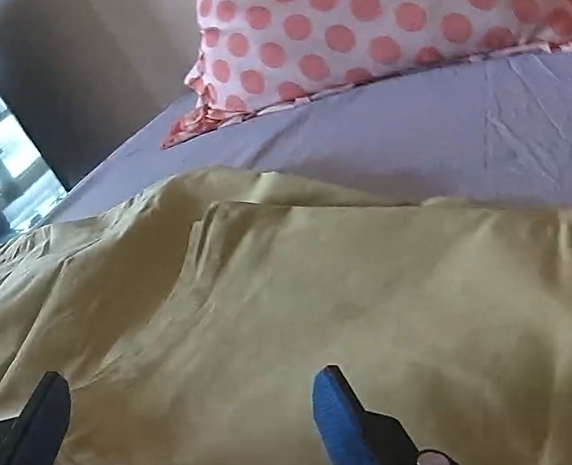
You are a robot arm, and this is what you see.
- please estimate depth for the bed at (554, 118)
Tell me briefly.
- About 247 millimetres from the camera.
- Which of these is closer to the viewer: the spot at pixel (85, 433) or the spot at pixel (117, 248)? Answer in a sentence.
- The spot at pixel (85, 433) sits closer.
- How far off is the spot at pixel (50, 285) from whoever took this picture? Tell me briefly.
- Roughly 288 millimetres from the viewpoint.
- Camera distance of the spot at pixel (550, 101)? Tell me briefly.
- Approximately 263 millimetres.
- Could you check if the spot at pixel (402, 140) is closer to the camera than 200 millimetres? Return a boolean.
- false
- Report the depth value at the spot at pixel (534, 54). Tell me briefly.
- Approximately 326 millimetres.
